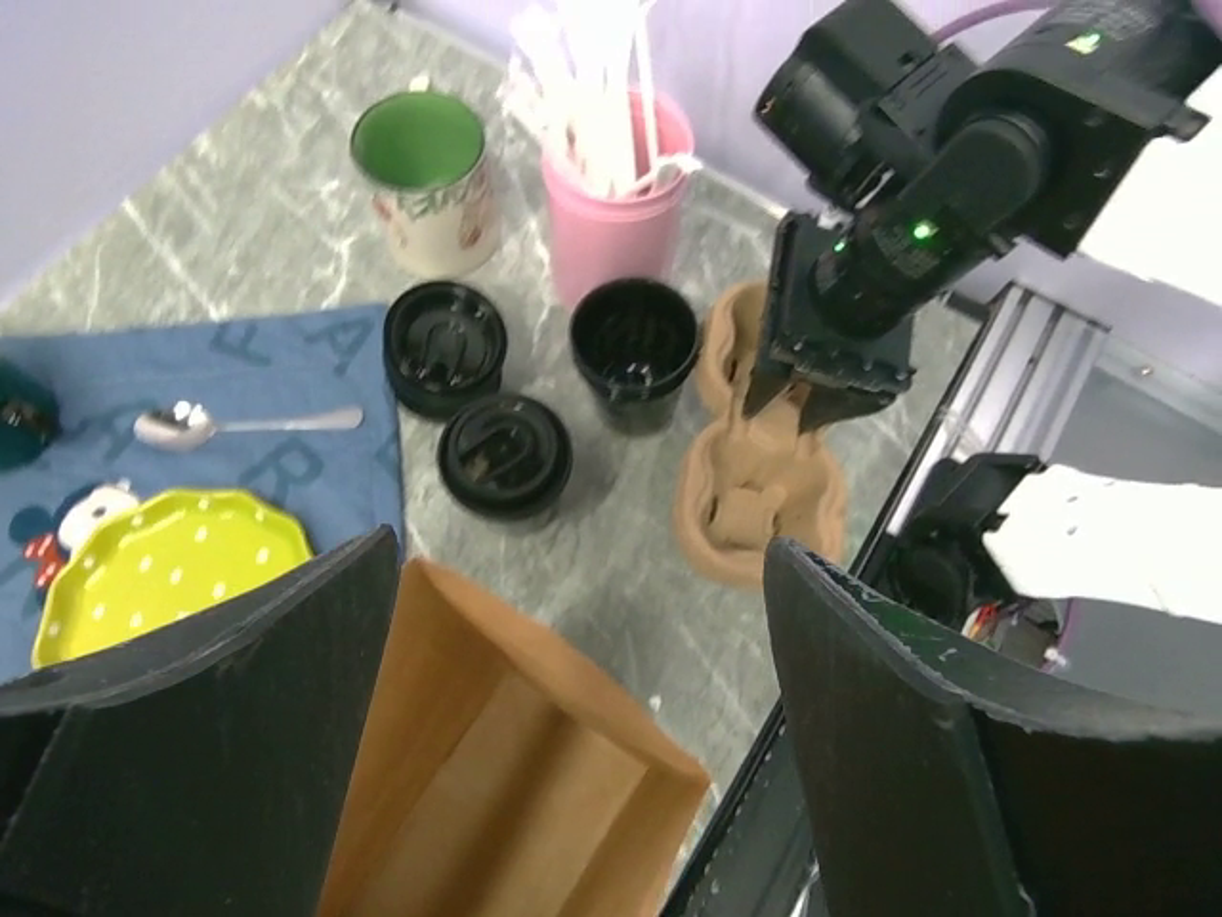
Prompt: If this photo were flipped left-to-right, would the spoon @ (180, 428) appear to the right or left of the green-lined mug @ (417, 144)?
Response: Right.

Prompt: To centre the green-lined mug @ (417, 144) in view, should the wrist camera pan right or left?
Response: Left.

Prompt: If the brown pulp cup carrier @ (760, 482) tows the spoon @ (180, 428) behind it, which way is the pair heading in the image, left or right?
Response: Right.

